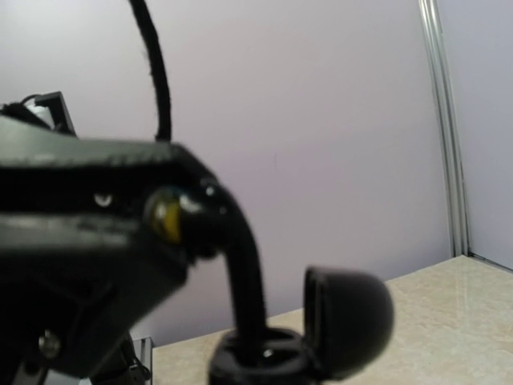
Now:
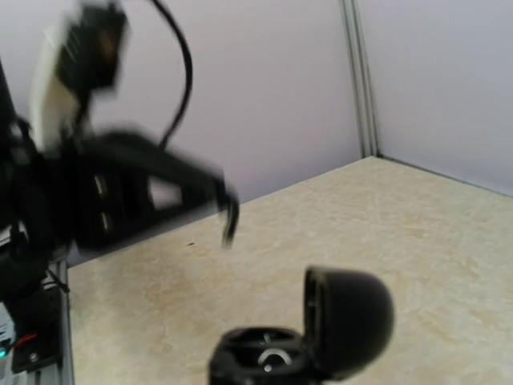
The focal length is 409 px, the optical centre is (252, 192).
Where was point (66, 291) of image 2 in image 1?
[149, 375]
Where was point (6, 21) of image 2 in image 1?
[114, 108]
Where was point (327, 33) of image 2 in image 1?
[422, 129]
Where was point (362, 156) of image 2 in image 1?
[453, 254]
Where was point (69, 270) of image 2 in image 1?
[154, 350]
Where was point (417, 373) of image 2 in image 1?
out of view
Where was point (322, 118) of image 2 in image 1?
[414, 215]
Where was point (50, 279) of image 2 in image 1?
[135, 359]
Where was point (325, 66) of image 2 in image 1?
[418, 162]
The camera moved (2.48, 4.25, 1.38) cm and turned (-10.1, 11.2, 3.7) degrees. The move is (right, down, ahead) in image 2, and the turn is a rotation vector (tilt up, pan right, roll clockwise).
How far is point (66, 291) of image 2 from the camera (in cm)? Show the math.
Same point in image 1: (149, 375)
Lens distortion: too large to triangulate
Estimated depth ≈ 61.5 cm
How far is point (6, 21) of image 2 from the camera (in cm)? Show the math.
Same point in image 1: (114, 108)
Lens distortion: too large to triangulate
Estimated depth ≈ 60.5 cm
